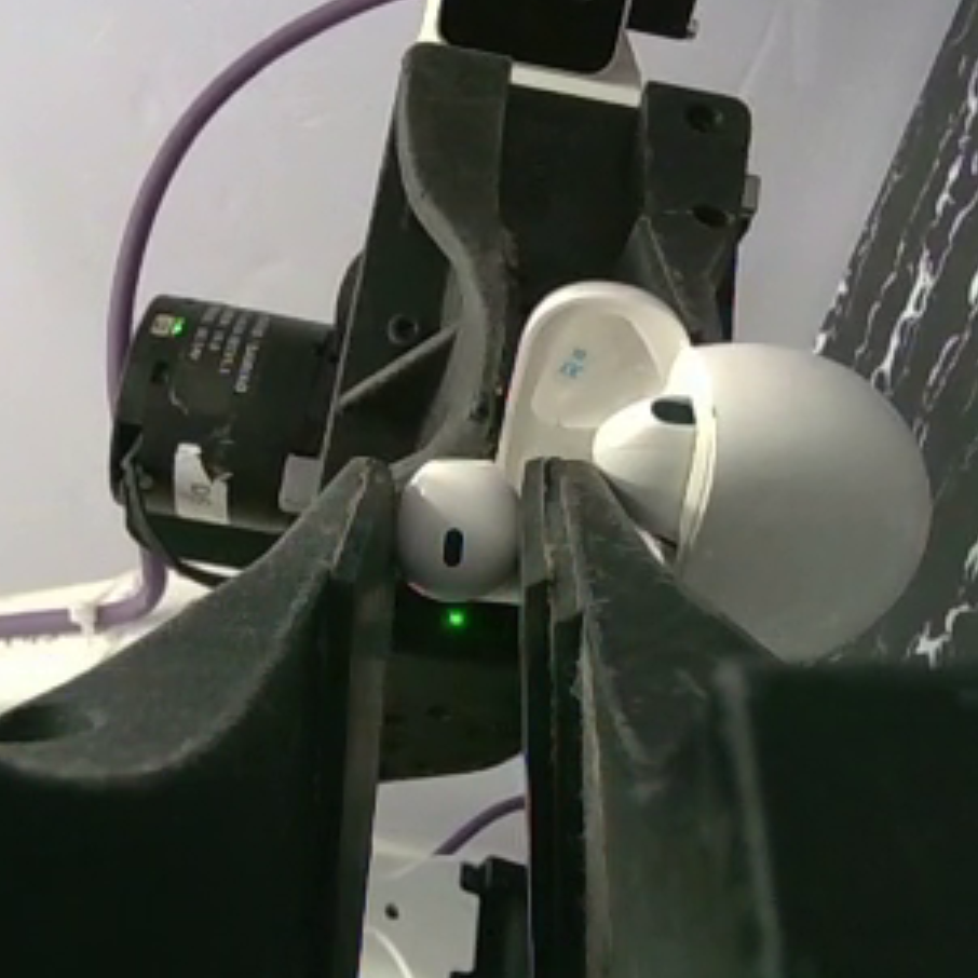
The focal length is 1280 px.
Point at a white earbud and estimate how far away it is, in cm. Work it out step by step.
Pixel: (454, 526)
Edge pixels: (458, 461), (458, 600)
Apparent size = 600 - 461 = 139 px
Physical size ~ 1.5 cm
Depth = focal length * physical size / apparent size = 1280 * 1.5 / 139 = 13.8 cm
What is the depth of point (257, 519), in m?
0.32
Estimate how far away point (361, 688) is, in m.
0.09
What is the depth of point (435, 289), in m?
0.24
